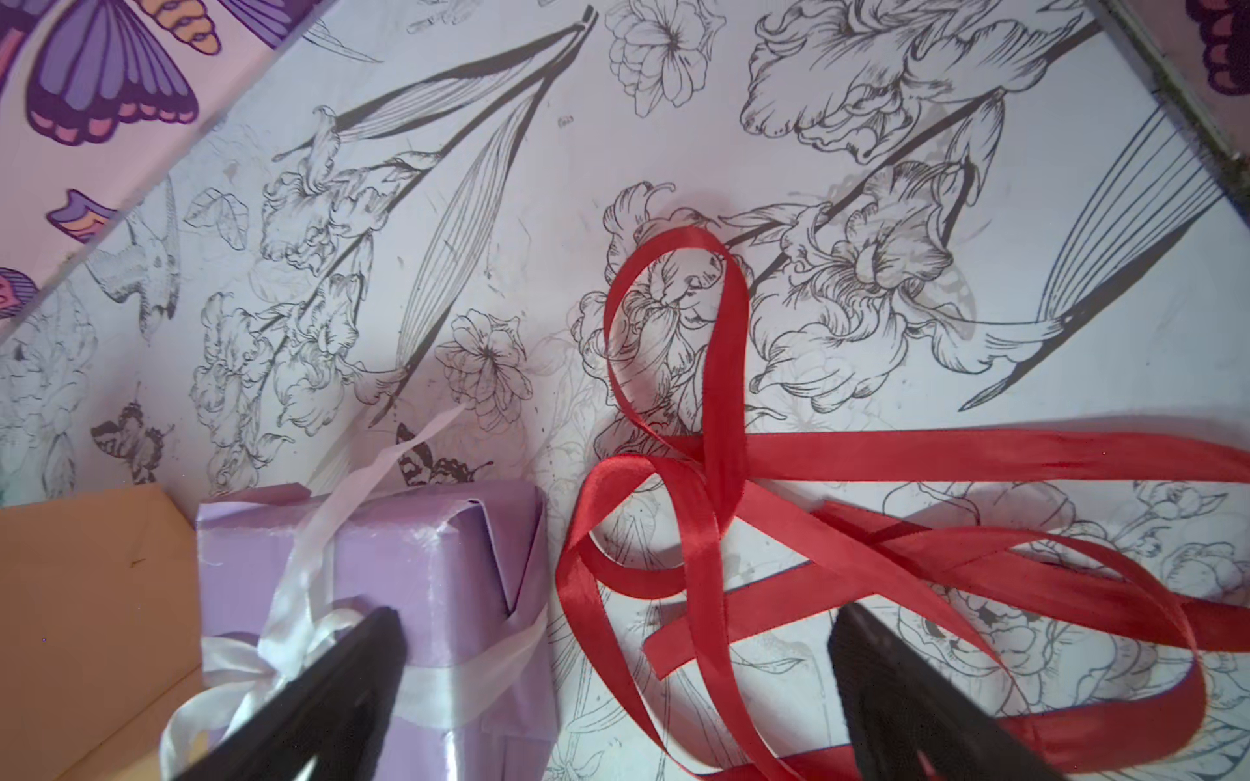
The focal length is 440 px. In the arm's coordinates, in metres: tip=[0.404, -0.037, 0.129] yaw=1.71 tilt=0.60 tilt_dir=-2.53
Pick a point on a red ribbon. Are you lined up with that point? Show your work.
Red ribbon: at (717, 474)
Spot straight below the gripper: (683, 525)
Offset right in the picture ~ 0.013 m
Offset up in the picture ~ 0.019 m
Picture right, in the arm's axes = (cos(yaw), sin(yaw)) = (cos(1.71), sin(1.71)) = (-0.139, 0.990)
Picture up, in the arm's axes = (-sin(yaw), cos(yaw)) = (-0.990, -0.139)
Move = offset right * picture right + offset up * picture up = 0.013 * (-0.139, 0.990) + 0.019 * (-0.990, -0.139) = (-0.021, 0.010) m
New position = tip + move = (0.404, -0.037) + (-0.021, 0.010) = (0.383, -0.027) m
Distance to move = sqrt((-0.021)**2 + 0.010**2) = 0.023 m
Lined up (within 0.02 m)? 0.023 >= 0.02, so no
